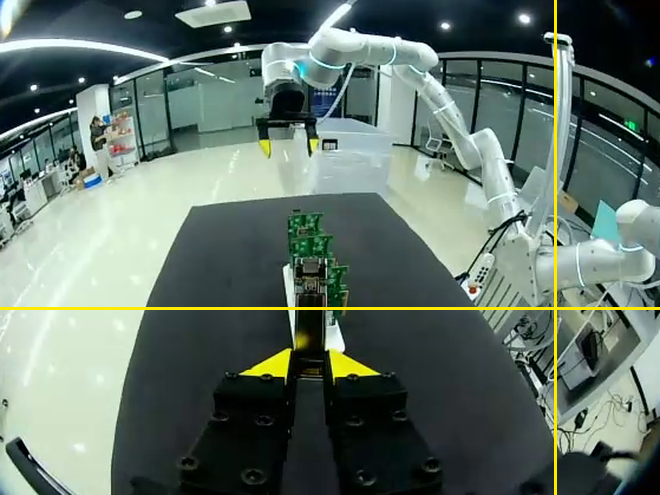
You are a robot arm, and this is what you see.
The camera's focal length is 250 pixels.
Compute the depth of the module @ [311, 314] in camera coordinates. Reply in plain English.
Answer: About 0.12 metres.
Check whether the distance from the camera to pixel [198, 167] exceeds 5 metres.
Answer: No.
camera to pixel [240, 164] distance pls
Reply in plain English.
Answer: About 3.90 metres.
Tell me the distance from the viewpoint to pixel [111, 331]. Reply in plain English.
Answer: I'd estimate 1.10 metres.
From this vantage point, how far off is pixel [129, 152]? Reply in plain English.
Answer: Around 4.10 metres.
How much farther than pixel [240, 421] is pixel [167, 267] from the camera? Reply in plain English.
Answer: It's 0.45 metres farther away.
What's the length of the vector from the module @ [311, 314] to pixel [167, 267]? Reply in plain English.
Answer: Straight line: 0.55 metres.
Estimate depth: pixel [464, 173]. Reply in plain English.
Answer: Its depth is about 4.32 metres.
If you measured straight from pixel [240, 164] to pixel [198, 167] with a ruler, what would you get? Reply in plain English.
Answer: I'd say 0.85 metres.
